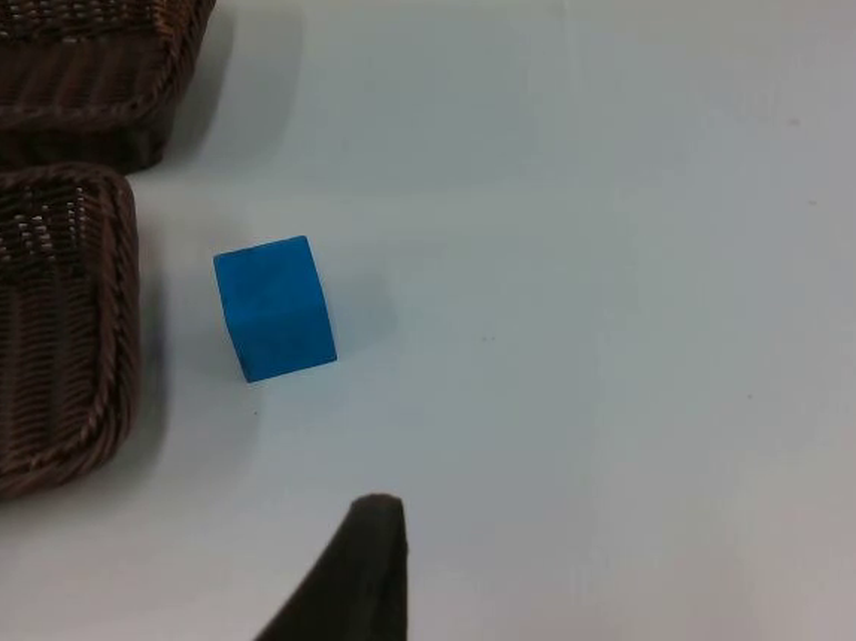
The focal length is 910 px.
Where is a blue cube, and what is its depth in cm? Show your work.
Pixel: (275, 307)
Edges: (259, 246), (290, 372)
Size in pixels = sqrt((290 - 259)^2 + (372 - 246)^2) = 130 px
Physical size ≈ 6.7 cm
Distance = focal length * physical size / size in pixels = 910 * 6.7 / 130 = 46.9 cm
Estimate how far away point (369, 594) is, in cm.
8.9
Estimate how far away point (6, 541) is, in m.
0.421
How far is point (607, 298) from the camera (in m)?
0.502
